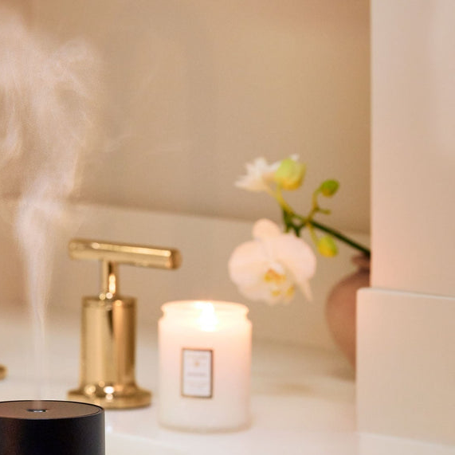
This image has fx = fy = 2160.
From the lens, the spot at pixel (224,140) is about 6.4 feet away.
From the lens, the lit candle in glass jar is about 5.1 feet away.
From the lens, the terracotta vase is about 5.6 feet away.
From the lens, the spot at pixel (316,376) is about 5.8 feet away.
